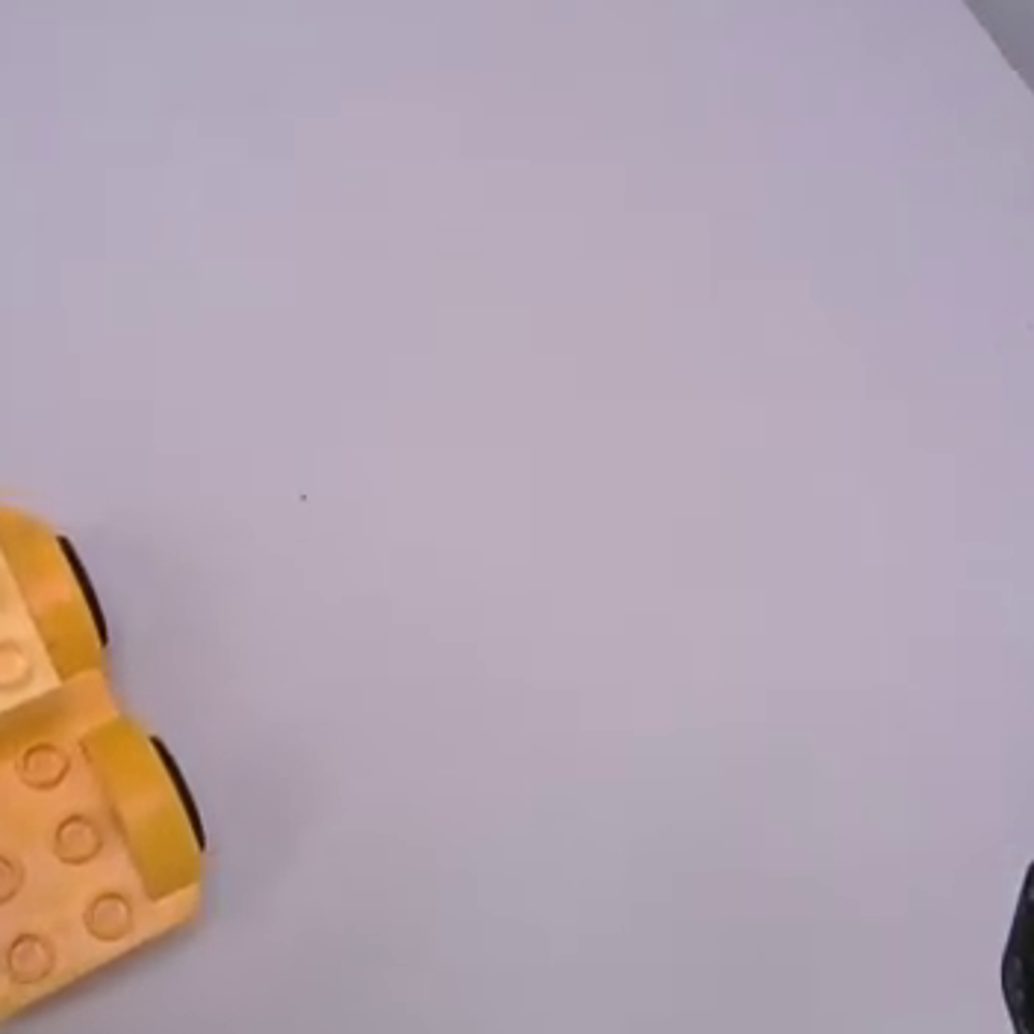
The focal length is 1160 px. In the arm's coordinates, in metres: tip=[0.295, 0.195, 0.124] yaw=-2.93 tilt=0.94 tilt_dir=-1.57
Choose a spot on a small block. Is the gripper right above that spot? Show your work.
Small block: at (104, 920)
Spot straight below the gripper: (228, 1016)
Error right in the image ≈ -0.026 m
Error up in the image ≈ 0.015 m
Image right, in the arm's axes = (cos(yaw), sin(yaw)) = (cos(-2.93), sin(-2.93)) = (-0.978, -0.210)
Image up, in the arm's axes = (-sin(yaw), cos(yaw)) = (0.210, -0.978)
Move = error right * image right + error up * image up = -0.026 * (-0.978, -0.210) + 0.015 * (0.210, -0.978) = (0.029, -0.009) m
Target = tip + move = (0.295, 0.195) + (0.029, -0.009) = (0.324, 0.186) m
Distance to move = sqrt(0.029^2 + (-0.009)^2) = 0.030 m
Lined up (within 0.02 m)? 0.030 >= 0.02, so no
